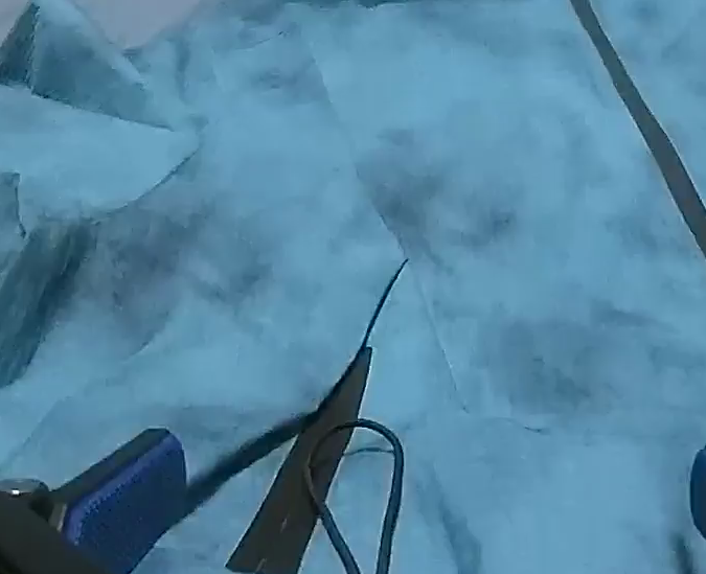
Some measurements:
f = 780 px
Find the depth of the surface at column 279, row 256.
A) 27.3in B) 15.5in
B

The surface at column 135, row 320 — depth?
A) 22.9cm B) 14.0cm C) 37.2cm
C

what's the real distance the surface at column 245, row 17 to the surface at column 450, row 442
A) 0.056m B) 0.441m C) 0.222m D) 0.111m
B

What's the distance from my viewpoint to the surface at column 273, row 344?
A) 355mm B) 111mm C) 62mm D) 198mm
A

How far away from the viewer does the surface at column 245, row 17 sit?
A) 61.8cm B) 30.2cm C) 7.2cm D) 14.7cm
A

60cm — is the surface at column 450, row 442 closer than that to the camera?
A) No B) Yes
B

